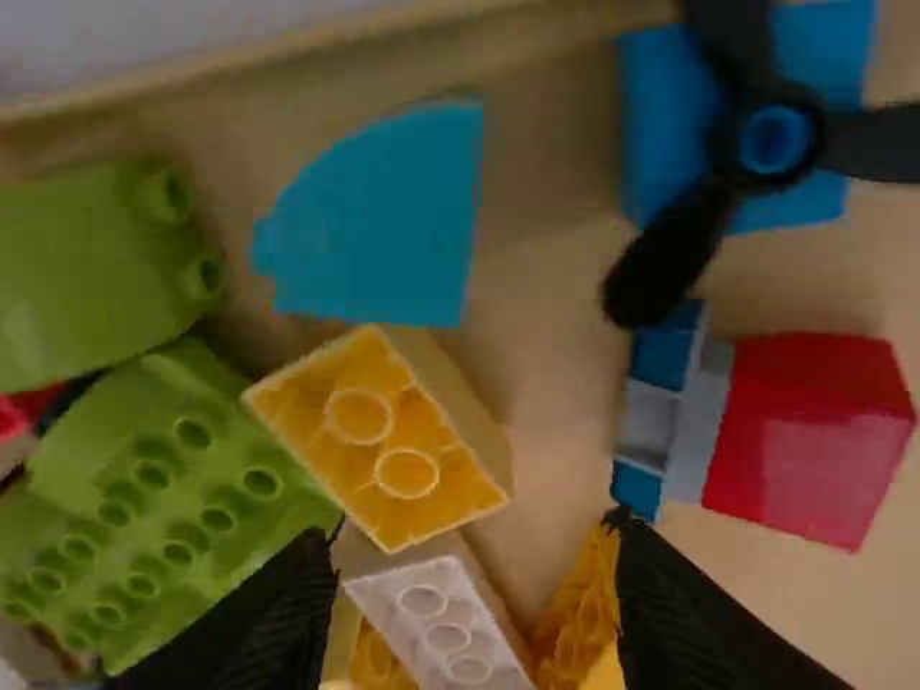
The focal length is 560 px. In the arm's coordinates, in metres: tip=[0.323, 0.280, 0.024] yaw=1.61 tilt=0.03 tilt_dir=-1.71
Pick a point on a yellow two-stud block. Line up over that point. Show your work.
Yellow two-stud block: pixel (406, 449)
Going straight down, the gripper lands at: (477, 470)
Gap right in the picture ≈ -0.014 m
Gap up in the picture ≈ 0.006 m
Picture right, in the arm's axes = (cos(yaw), sin(yaw)) = (cos(1.61), sin(1.61)) = (-0.039, 0.999)
Picture up, in the arm's axes = (-sin(yaw), cos(yaw)) = (-0.999, -0.039)
Move = gap right · picture right + gap up · picture up = -0.014 · (-0.039, 0.999) + 0.006 · (-0.999, -0.039) = (-0.005, -0.014) m
Goal = tip + move = (0.323, 0.280) + (-0.005, -0.014) = (0.318, 0.266) m
Length of the move = √((-0.005)² + (-0.014)²) = 0.015 m
Lined up to begin with (within 0.02 m)? 0.015 < 0.02, so yes
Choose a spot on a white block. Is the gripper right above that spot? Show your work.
White block: pixel (439, 611)
Going straight down, the gripper lands at: (477, 470)
Gap right in the picture ≈ -0.010 m
Gap up in the picture ≈ -0.056 m
Picture right, in the arm's axes = (cos(yaw), sin(yaw)) = (cos(1.61), sin(1.61)) = (-0.039, 0.999)
Picture up, in the arm's axes = (-sin(yaw), cos(yaw)) = (-0.999, -0.039)
Move = gap right · picture right + gap up · picture up = -0.010 · (-0.039, 0.999) + (-0.056) · (-0.999, -0.039) = (0.056, -0.008) m
Goal = tip + move = (0.323, 0.280) + (0.056, -0.008) = (0.379, 0.272) m
Length of the move = √(0.056² + (-0.008)²) = 0.057 m
Lined up (within 0.02 m)? 0.057 ≥ 0.02, so no
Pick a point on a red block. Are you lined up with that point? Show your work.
Red block: pixel (805, 439)
Going straight down, the gripper lands at: (477, 470)
Gap right in the picture ≈ 0.062 m
Gap up in the picture ≈ 0.012 m
Picture right, in the arm's axes = (cos(yaw), sin(yaw)) = (cos(1.61), sin(1.61)) = (-0.039, 0.999)
Picture up, in the arm's axes = (-sin(yaw), cos(yaw)) = (-0.999, -0.039)
Move = gap right · picture right + gap up · picture up = 0.062 · (-0.039, 0.999) + 0.012 · (-0.999, -0.039) = (-0.014, 0.061) m
Goal = tip + move = (0.323, 0.280) + (-0.014, 0.061) = (0.309, 0.341) m
Length of the move = √((-0.014)² + 0.061²) = 0.063 m
Lined up (within 0.02 m)? 0.063 ≥ 0.02, so no
